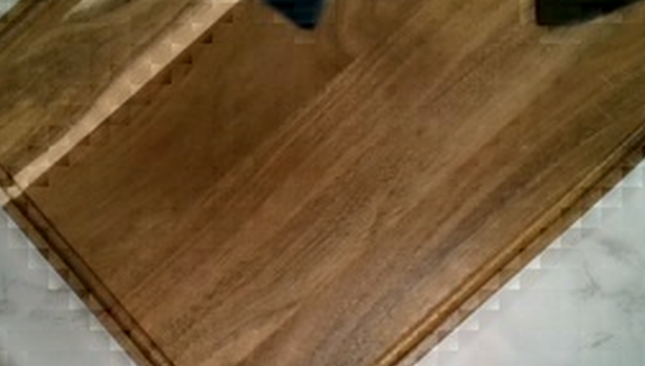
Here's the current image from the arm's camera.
The camera sees point (x=136, y=236) at a depth of forty-five centimetres.
In camera coordinates, point (x=505, y=316) has a depth of forty-six centimetres.
The distance of point (x=264, y=313) from point (x=497, y=290) is about thirteen centimetres.
